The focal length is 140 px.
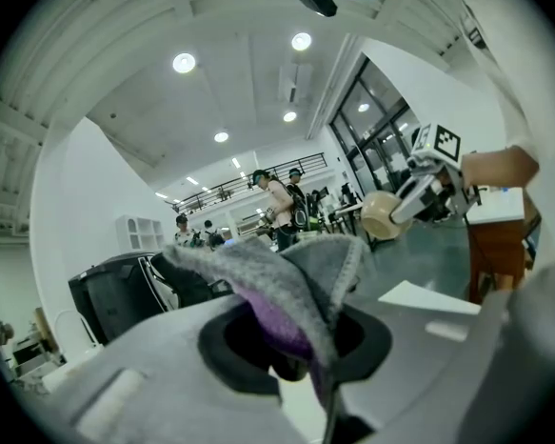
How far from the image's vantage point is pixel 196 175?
668.0cm

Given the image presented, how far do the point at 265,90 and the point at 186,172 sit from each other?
523.2 centimetres

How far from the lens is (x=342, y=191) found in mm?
5787

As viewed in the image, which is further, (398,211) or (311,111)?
(311,111)

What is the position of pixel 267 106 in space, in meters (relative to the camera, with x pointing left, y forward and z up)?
(0.493, 4.943, 4.756)

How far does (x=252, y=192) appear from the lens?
585.2cm

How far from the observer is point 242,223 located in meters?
6.417

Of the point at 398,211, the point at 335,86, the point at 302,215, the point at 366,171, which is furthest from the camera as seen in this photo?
the point at 366,171

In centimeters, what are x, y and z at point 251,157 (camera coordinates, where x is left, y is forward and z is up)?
(129.9, 672.5, 318.0)

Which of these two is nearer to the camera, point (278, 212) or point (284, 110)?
point (278, 212)

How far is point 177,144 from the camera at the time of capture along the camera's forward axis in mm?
5111

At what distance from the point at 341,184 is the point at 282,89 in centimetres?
456.8

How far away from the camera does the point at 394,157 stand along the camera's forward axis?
334.7 cm

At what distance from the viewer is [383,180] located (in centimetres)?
413.7

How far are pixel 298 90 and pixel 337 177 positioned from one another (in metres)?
3.968

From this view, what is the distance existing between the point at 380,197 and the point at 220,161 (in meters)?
7.426

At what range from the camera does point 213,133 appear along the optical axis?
5.437 metres

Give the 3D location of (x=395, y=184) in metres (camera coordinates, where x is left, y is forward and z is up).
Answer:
(-3.758, 3.686, 1.184)

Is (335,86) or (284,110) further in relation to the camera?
(284,110)

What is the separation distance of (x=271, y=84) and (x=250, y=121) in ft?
6.156

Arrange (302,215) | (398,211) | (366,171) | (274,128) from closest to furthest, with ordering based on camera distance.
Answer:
(398,211) → (302,215) → (366,171) → (274,128)

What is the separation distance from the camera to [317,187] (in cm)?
658.3

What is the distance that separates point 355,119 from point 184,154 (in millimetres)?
7409
